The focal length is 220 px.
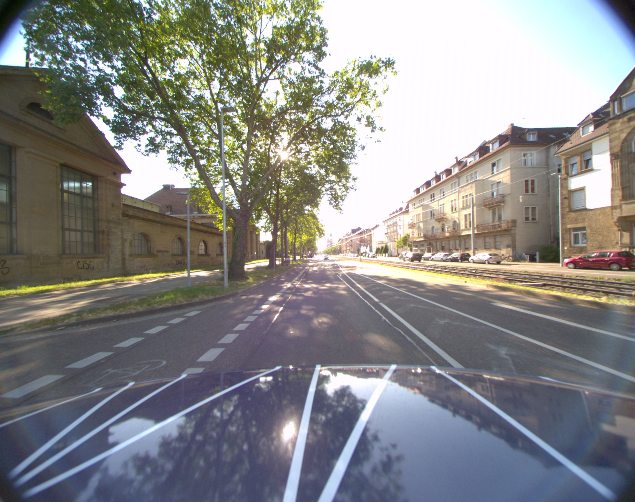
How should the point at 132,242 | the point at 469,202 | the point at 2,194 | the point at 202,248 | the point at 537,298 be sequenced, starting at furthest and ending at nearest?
the point at 469,202 > the point at 202,248 > the point at 132,242 > the point at 2,194 > the point at 537,298

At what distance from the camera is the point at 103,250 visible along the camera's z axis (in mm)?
14998

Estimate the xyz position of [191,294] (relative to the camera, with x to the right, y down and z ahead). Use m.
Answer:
(-5.23, 1.67, 9.19)

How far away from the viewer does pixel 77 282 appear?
13.1 metres

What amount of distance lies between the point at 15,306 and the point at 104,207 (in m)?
10.3

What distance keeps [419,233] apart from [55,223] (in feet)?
191

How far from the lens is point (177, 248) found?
2378cm

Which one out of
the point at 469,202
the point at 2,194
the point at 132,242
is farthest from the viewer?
the point at 469,202

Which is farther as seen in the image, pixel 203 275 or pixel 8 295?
pixel 203 275

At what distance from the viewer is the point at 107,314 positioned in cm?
633

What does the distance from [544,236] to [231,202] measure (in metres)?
40.8

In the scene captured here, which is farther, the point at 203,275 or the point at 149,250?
the point at 149,250

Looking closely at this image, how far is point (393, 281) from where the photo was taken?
13.4m

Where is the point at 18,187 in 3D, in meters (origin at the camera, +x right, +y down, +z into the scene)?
(-14.64, -3.20, 10.85)

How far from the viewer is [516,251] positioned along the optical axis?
29416mm

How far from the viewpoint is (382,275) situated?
56.3 feet

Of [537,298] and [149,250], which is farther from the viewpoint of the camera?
[149,250]

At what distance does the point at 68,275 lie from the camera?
12786mm

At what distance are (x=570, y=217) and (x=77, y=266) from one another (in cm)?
4167

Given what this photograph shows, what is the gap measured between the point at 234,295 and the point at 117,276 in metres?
12.2

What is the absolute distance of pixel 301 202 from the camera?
131 ft

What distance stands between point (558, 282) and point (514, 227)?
23.3 m

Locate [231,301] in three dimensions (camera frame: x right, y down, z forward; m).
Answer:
(-3.53, 1.94, 8.99)
